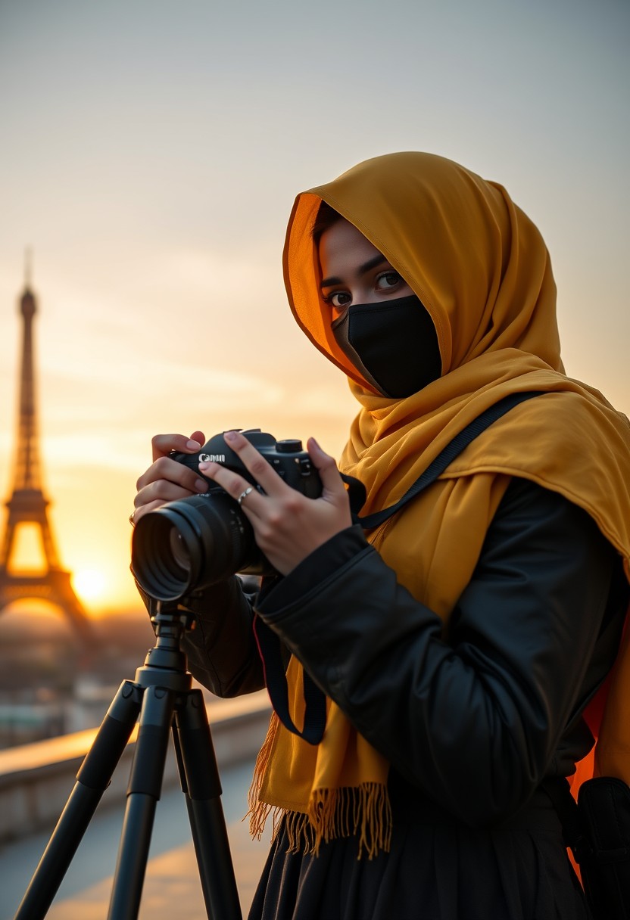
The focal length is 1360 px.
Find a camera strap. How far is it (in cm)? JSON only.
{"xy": [367, 523], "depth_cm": 123.2}
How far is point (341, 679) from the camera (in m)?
1.09
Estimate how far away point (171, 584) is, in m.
1.14
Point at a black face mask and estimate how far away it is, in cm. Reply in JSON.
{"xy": [391, 344], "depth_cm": 135.9}
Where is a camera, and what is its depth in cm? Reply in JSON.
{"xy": [213, 523], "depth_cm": 111.2}
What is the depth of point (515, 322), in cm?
138.0
